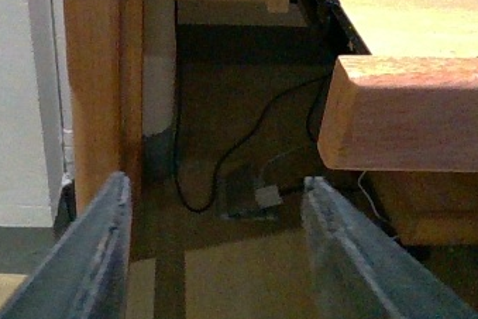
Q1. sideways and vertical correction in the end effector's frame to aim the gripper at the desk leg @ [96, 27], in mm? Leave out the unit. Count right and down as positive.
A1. -54, 90

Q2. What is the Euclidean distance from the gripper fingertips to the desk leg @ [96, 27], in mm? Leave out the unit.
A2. 284

